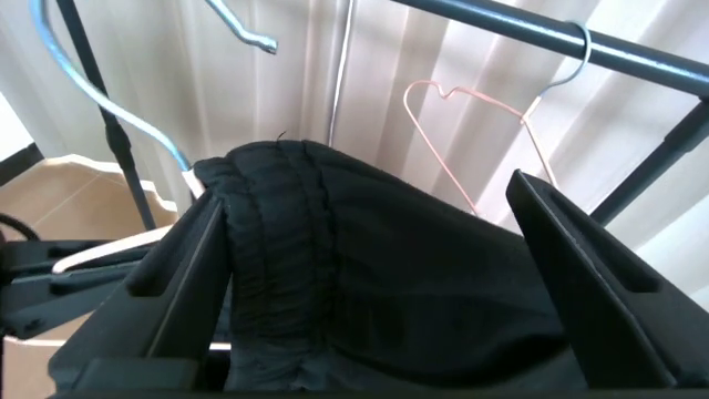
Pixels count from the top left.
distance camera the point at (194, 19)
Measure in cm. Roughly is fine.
79 centimetres.
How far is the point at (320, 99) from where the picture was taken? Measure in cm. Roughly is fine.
85 centimetres.
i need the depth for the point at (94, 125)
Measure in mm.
1278 millimetres.
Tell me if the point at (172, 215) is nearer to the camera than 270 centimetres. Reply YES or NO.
YES.
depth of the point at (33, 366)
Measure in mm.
1059 millimetres.
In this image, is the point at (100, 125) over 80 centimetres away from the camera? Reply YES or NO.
YES.
